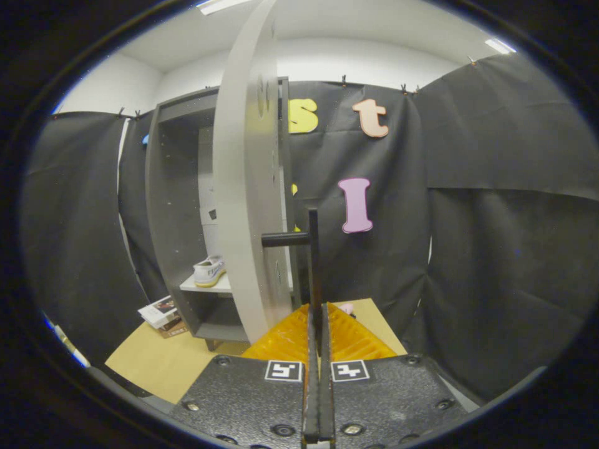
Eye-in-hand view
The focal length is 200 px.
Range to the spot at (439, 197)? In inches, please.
38.6 in
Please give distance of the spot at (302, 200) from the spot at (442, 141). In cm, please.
89.7 cm
